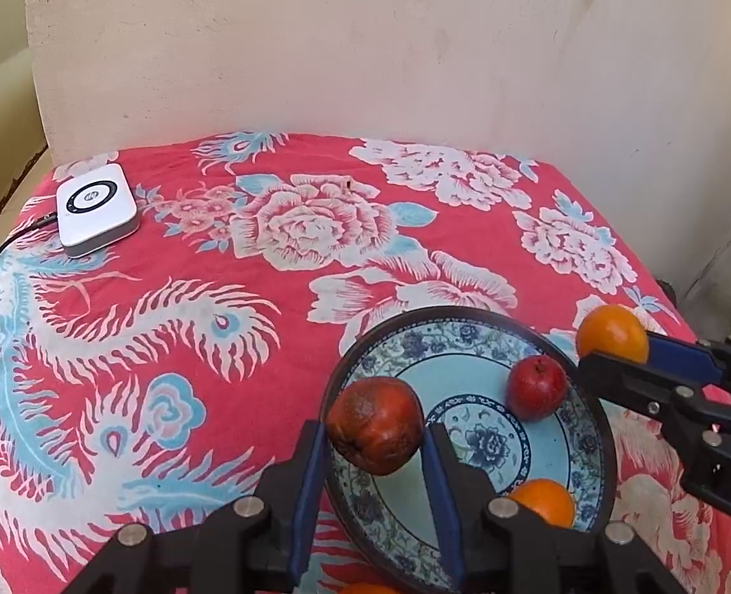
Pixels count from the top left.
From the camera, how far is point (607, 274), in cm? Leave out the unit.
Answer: 29.3
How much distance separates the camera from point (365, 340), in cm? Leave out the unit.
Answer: 18.2
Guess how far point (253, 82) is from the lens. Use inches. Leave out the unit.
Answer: 11.6
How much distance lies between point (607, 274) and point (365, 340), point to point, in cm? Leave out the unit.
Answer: 24.2
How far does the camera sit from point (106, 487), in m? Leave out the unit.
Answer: 0.125
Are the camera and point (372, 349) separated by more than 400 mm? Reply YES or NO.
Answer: NO.
